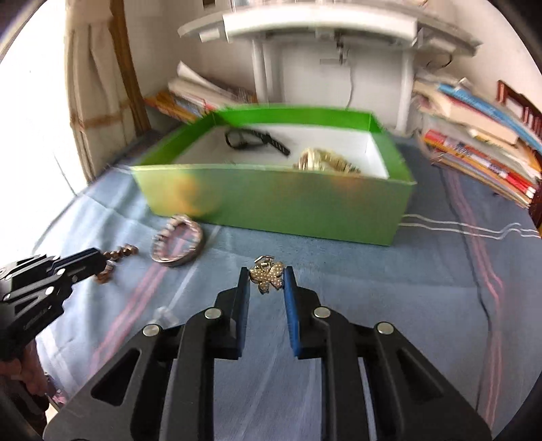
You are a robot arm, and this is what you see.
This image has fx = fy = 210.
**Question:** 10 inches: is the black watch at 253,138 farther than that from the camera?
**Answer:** yes

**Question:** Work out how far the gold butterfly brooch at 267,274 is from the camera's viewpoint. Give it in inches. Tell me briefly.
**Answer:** 4.7 inches.

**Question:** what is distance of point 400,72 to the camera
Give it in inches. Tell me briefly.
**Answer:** About 12.9 inches.

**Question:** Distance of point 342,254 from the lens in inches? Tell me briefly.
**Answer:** 7.0 inches.

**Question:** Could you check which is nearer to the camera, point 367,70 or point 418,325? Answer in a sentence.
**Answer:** That's point 418,325.

